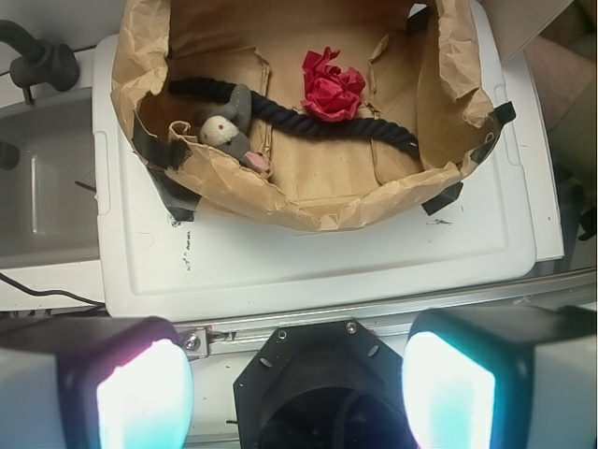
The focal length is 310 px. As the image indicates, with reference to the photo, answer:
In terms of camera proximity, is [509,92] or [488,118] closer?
[488,118]

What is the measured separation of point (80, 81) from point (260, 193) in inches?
11.62

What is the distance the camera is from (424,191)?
0.162 meters

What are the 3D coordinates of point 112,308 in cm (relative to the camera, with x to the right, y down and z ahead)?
(-16.4, 7.6, 28.8)

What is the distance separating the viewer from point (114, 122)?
0.298m

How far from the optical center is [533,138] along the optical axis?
0.284 meters

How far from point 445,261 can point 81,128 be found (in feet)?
1.291

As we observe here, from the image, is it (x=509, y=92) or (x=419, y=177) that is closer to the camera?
(x=419, y=177)

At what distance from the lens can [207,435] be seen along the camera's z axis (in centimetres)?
27.8

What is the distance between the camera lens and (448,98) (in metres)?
0.194

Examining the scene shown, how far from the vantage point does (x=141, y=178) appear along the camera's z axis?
0.294 meters

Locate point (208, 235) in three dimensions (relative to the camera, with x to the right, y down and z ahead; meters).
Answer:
(-0.070, 0.006, 0.288)

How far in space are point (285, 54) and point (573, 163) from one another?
0.459 metres

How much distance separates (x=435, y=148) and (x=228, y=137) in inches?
6.42

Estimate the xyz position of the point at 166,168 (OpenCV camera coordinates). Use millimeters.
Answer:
(-67, -34, 173)

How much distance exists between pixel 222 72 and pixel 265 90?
46mm

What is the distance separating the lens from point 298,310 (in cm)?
28.1

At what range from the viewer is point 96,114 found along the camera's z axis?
300mm

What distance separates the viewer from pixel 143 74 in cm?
17.9

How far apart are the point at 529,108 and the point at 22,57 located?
507mm
